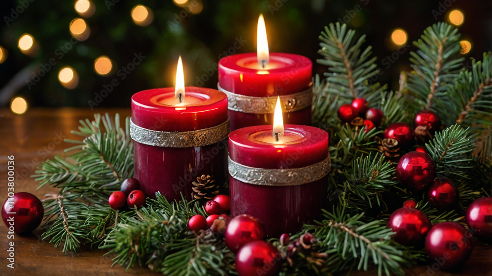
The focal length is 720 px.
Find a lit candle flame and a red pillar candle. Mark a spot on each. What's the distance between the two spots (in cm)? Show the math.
Lit candle flame: pixel (262, 43), depth ≈ 60.6 cm
Red pillar candle: pixel (178, 138), depth ≈ 53.9 cm
Difference across the image ≈ 10.3 cm
Depth difference = 60.6 - 53.9 = 6.7 cm
Distance = sqrt(difference across the image^2 + depth difference^2) = sqrt(10.3^2 + 6.7^2) = 12.3 cm
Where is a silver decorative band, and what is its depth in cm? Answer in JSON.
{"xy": [280, 174], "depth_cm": 49.8}
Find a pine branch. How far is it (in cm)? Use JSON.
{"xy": [434, 64], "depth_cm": 63.7}
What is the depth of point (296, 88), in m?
0.577
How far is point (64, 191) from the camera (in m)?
0.601
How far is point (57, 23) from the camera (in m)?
0.908
